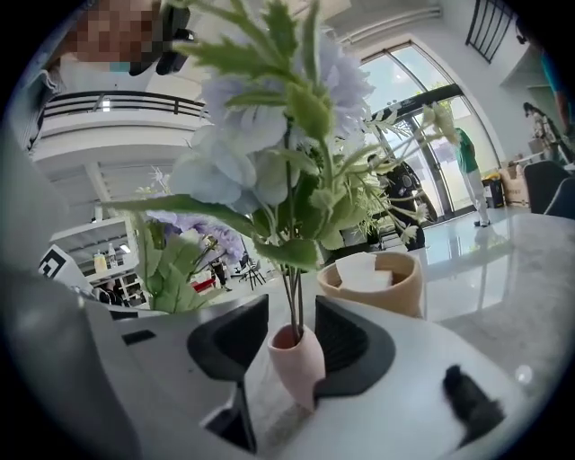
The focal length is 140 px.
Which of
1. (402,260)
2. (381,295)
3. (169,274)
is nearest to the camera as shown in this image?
(169,274)

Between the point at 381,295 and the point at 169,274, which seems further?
the point at 381,295

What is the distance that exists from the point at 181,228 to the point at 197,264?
4.5cm

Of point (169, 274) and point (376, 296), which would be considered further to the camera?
point (376, 296)

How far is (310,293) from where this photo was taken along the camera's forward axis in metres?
0.420

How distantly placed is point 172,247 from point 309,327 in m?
0.297

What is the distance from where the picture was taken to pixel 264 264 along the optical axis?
14.747 feet

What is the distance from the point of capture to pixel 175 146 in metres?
1.226

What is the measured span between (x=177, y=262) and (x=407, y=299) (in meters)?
0.301

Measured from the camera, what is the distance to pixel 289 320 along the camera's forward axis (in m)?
0.309

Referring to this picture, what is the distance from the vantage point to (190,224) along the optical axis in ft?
0.459

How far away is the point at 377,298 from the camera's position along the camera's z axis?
160 millimetres

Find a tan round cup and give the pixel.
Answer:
[377, 279]

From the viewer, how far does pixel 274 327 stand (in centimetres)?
29.7

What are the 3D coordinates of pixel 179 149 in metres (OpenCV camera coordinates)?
(-1.409, -1.009, 1.294)

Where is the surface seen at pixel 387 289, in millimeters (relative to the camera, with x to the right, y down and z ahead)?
(135, 84, 155)

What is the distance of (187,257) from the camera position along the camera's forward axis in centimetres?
12.4

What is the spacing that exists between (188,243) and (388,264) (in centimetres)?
34.9
